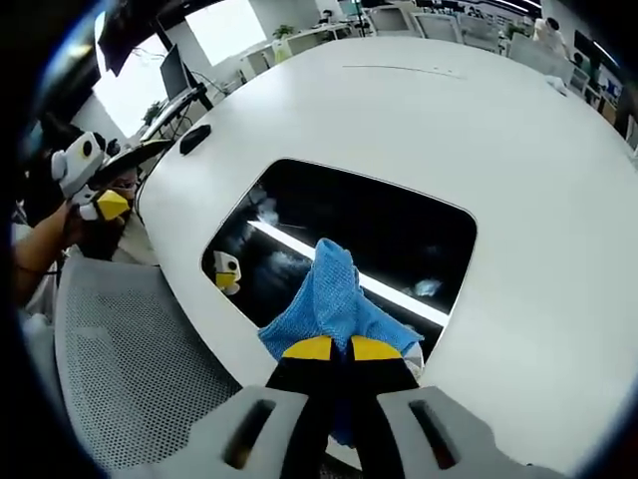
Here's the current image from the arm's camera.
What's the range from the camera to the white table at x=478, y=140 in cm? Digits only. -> 18.1
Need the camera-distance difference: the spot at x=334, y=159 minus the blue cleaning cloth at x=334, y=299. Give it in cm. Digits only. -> 11.4
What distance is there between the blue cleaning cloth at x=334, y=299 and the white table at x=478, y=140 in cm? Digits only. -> 24.5
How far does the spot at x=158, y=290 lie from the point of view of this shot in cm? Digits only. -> 20.6
